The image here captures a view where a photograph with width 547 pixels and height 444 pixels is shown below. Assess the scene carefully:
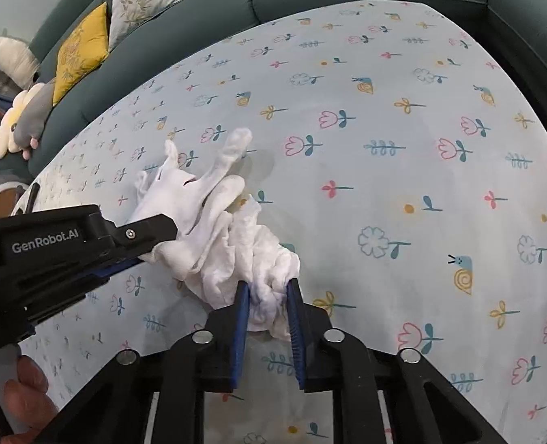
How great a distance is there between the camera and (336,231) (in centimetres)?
12.9

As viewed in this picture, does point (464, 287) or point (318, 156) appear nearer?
point (464, 287)

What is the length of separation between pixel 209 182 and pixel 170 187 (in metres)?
0.029

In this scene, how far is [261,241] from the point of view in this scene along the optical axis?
0.131 m

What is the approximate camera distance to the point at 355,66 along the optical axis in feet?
0.533

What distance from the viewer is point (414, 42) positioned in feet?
0.496

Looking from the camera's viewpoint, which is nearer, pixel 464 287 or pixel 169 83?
pixel 464 287

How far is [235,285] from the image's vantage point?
0.123 meters

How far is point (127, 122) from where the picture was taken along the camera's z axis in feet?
0.870

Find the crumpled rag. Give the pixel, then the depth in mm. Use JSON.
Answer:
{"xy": [255, 263], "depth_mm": 124}

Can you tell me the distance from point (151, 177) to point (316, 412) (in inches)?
7.99

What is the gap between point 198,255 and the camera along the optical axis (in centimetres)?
13.1

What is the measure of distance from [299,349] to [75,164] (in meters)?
0.417

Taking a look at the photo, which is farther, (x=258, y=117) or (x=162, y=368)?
(x=258, y=117)

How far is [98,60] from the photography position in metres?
0.704

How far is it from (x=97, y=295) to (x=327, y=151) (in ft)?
0.748

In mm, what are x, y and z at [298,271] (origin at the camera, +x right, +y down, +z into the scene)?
(13, 25, 125)

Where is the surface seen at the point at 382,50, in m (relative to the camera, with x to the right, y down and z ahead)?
(0.091, -0.143, 0.159)
